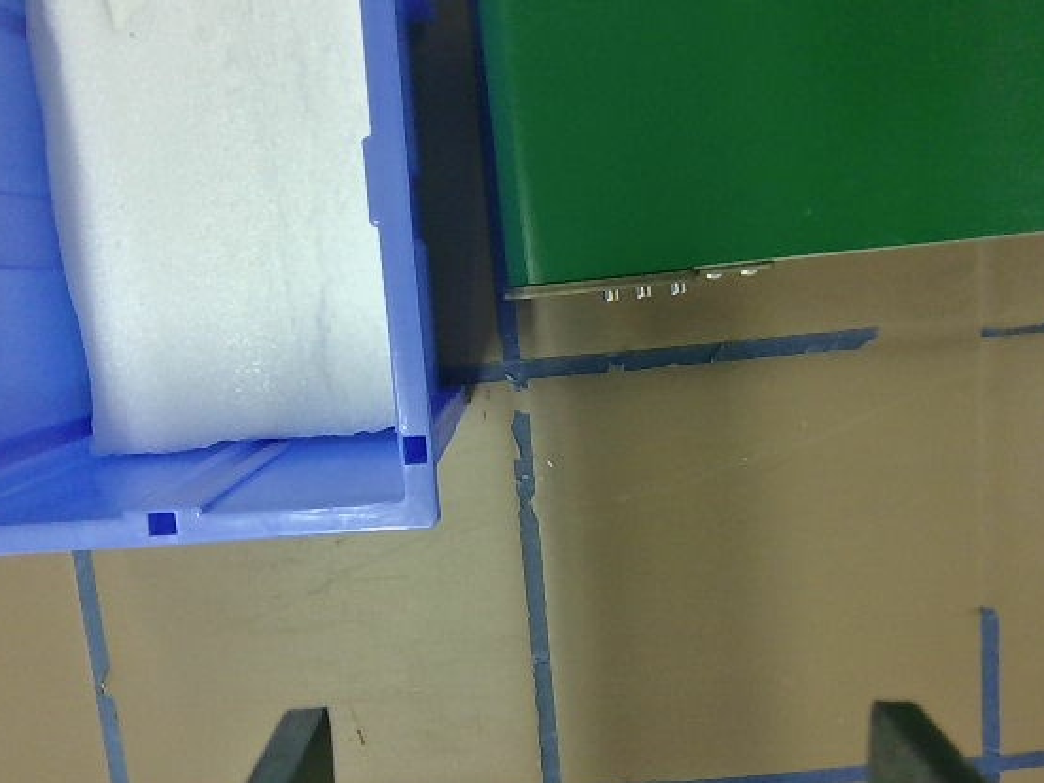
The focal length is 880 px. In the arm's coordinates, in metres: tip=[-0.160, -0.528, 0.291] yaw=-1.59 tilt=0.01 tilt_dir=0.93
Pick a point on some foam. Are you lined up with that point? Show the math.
Foam: pixel (203, 76)
Spot straight below the gripper: (558, 461)
Gap right in the image ≈ -0.160 m
Gap up in the image ≈ 0.186 m
Image right, in the arm's axes = (cos(yaw), sin(yaw)) = (cos(-1.59), sin(-1.59)) = (-0.019, -1.000)
Image up, in the arm's axes = (-sin(yaw), cos(yaw)) = (1.000, -0.019)
Move = gap right × image right + gap up × image up = -0.160 × (-0.019, -1.000) + 0.186 × (1.000, -0.019) = (0.189, 0.156) m
Goal = tip + move = (-0.160, -0.528) + (0.189, 0.156) = (0.029, -0.372) m
Distance to move = √(0.189² + 0.156²) = 0.245 m
Lined up (within 0.02 m)? 0.245 ≥ 0.02, so no
